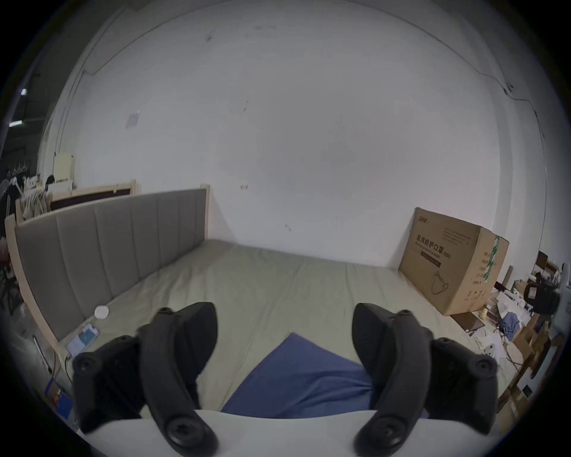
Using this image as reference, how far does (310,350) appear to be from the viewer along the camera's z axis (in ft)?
1.360

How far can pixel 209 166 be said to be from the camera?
107.6 centimetres

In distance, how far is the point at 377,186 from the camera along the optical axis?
1014mm

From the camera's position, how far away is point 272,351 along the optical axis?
399 millimetres

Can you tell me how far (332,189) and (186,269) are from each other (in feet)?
3.178

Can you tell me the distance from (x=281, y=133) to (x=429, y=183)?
1159mm

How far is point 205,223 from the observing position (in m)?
1.137

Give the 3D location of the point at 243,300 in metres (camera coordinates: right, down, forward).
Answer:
(-0.163, 0.277, 0.603)

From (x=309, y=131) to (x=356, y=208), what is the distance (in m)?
0.594

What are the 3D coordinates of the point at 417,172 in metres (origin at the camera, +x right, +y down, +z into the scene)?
(0.959, -0.418, 0.949)

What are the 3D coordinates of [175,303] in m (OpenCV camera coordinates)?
(-0.400, 0.267, 0.490)

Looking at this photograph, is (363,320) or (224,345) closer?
(363,320)

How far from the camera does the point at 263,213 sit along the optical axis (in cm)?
113.0

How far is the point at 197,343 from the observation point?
0.067 meters

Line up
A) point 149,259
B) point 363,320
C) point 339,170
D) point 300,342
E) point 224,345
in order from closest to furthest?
point 363,320, point 224,345, point 300,342, point 149,259, point 339,170

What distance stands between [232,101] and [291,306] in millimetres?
1322

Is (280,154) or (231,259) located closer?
(231,259)

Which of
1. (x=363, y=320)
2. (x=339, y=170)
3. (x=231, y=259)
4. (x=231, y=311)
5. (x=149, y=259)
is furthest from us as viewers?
(x=339, y=170)

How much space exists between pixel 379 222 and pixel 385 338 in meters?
1.186

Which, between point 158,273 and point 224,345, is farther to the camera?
point 158,273

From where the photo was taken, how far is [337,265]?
105.3cm

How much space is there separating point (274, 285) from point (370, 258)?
78.8 cm

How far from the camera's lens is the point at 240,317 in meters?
0.514
